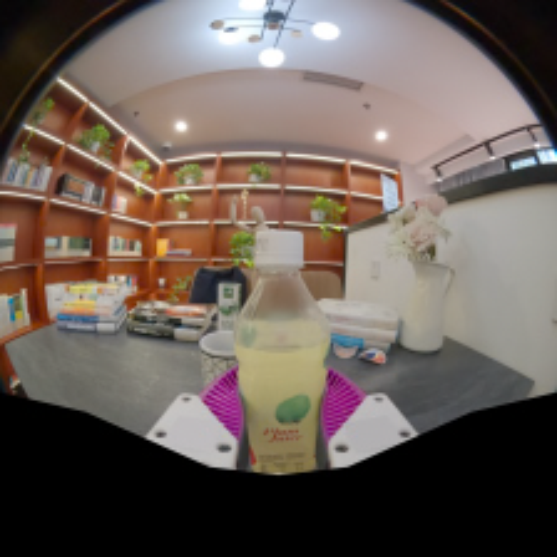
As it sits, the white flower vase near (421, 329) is 19.7 cm tall.
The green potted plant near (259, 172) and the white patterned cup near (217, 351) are 245.4 cm apart.
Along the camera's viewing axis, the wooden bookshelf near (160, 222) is 234.5 cm out.
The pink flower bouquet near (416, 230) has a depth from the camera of 38.5 cm.
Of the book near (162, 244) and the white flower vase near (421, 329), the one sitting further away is the book.
